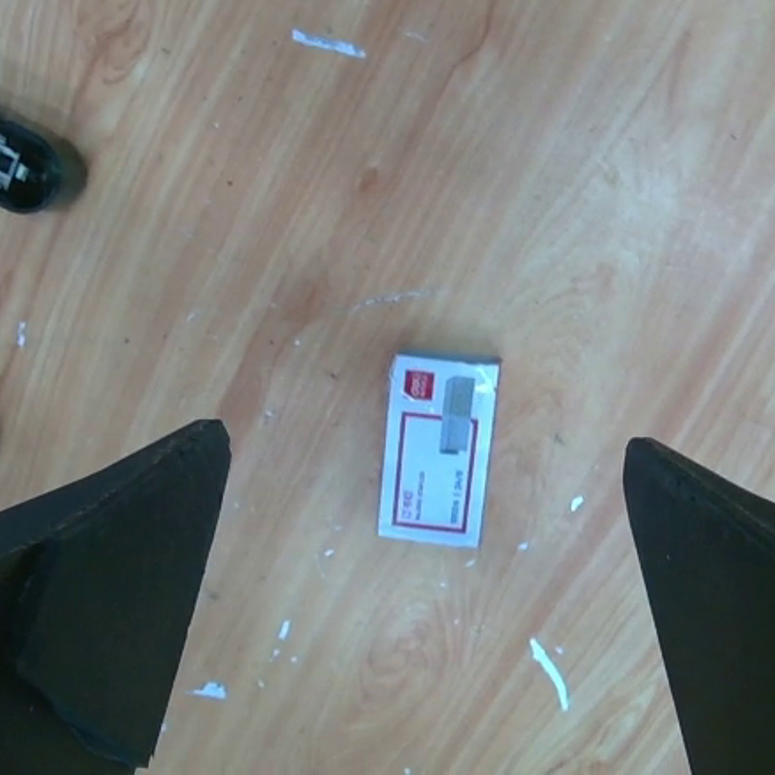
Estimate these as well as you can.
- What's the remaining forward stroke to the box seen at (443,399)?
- 2.4 in
